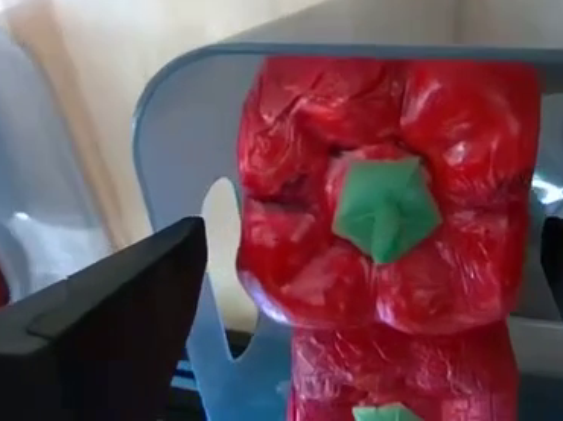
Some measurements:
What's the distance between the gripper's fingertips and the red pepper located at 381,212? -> Around 2.2 centimeters, I'd say.
